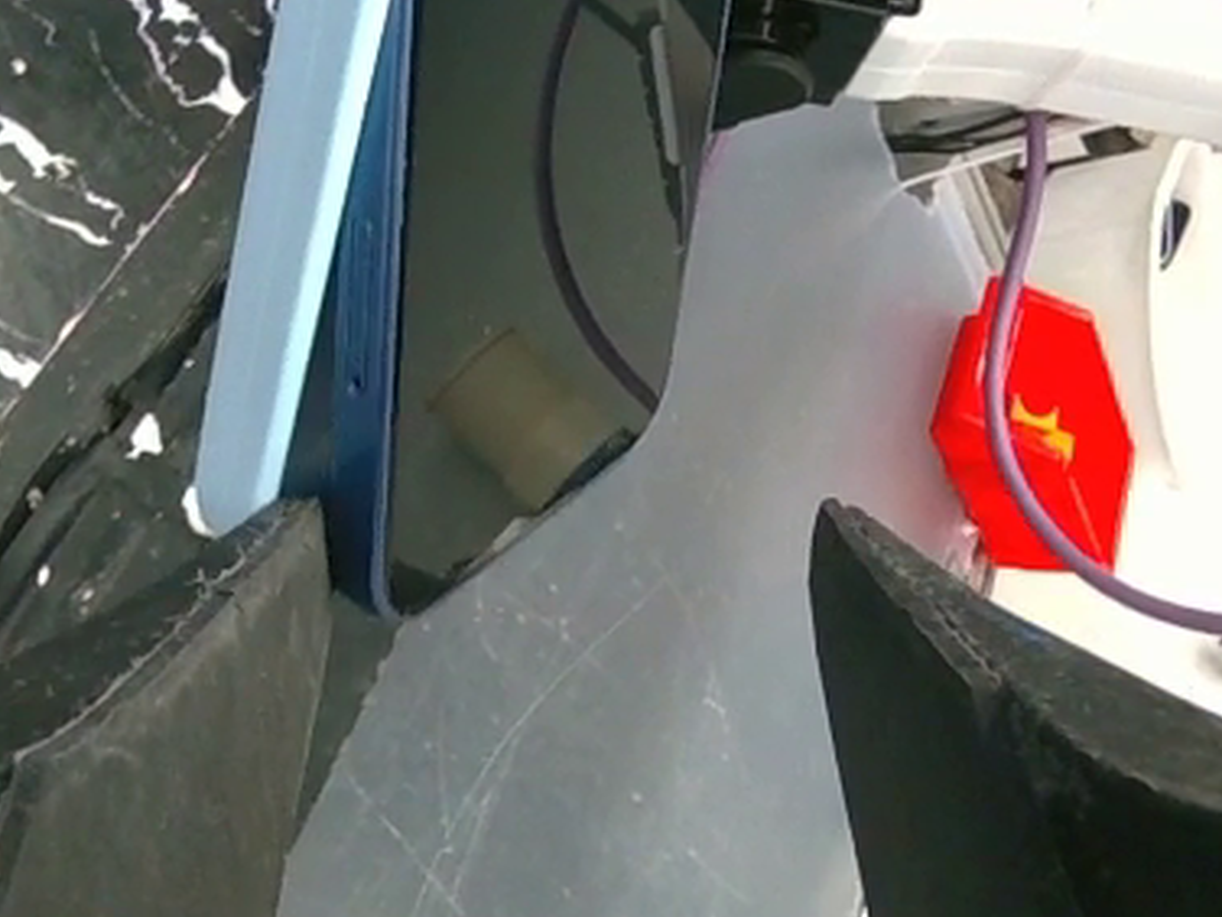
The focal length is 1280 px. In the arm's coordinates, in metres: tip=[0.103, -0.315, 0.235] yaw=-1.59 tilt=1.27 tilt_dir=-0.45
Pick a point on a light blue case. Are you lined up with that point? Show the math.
Light blue case: pixel (307, 125)
Spot straight below the gripper: (471, 529)
Error right in the picture ≈ -0.043 m
Error up in the picture ≈ 0.035 m
Picture right, in the arm's axes = (cos(yaw), sin(yaw)) = (cos(-1.59), sin(-1.59)) = (-0.019, -1.000)
Picture up, in the arm's axes = (-sin(yaw), cos(yaw)) = (1.000, -0.019)
Move = error right × picture right + error up × picture up = -0.043 × (-0.019, -1.000) + 0.035 × (1.000, -0.019) = (0.036, 0.042) m
Goal = tip + move = (0.103, -0.315) + (0.036, 0.042) = (0.139, -0.273) m
Distance to move = √(0.036² + 0.042²) = 0.055 m
Lined up (within 0.02 m)? 0.055 ≥ 0.02, so no
